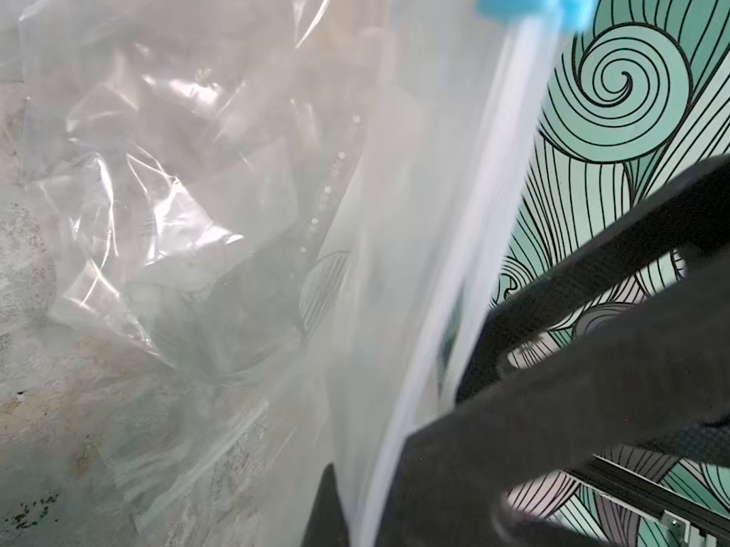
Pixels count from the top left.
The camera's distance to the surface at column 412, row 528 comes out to 7.8 centimeters.
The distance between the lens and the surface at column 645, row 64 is 43.5 centimeters.
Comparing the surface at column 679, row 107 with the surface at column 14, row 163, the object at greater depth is the surface at column 679, row 107.
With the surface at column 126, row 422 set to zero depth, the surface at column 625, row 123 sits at 15.4 centimeters.
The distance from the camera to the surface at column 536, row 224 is 59.2 centimeters.
